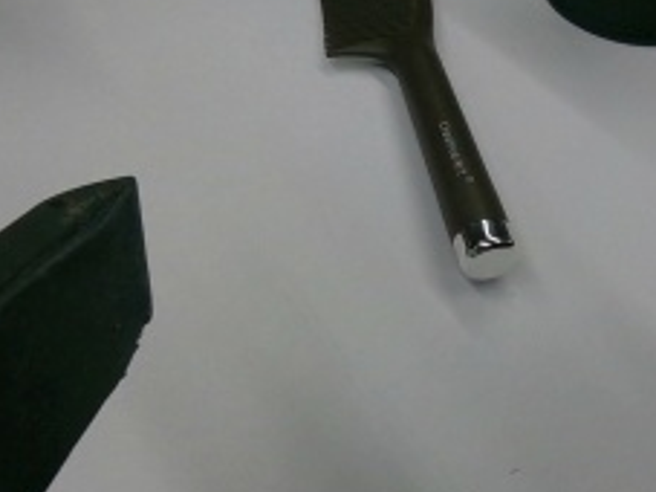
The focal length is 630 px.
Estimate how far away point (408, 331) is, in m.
0.186
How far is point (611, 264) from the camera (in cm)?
20.3
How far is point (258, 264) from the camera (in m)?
0.200
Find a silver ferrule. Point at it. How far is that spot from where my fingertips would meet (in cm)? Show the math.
Where the fingertips would meet: pixel (447, 209), depth ≈ 11.2 cm
Silver ferrule: pixel (486, 247), depth ≈ 18.1 cm
Forward = object depth - fingertip depth = 18.1 - 11.2 = 6.9 cm
Right of the fingertips ≈ 1.7 cm
Down from the fingertips ≈ 1.6 cm
Total distance = sqrt(forward^2 + right^2 + down^2) = sqrt(6.9^2 + 1.7^2 + 1.6^2) = 7.3 cm
